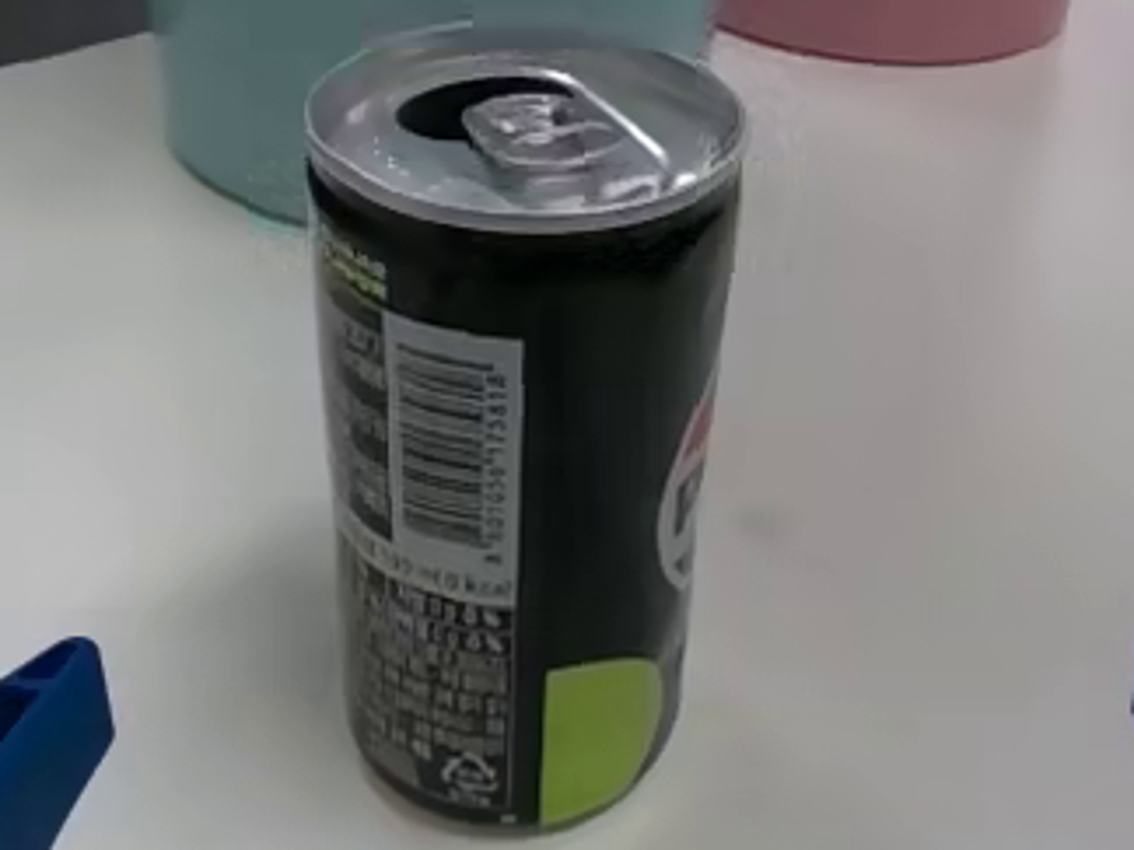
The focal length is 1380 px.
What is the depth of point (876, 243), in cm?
34.8
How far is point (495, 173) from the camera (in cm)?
15.3
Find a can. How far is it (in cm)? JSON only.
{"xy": [519, 299], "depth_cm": 14.7}
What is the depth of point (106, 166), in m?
0.355
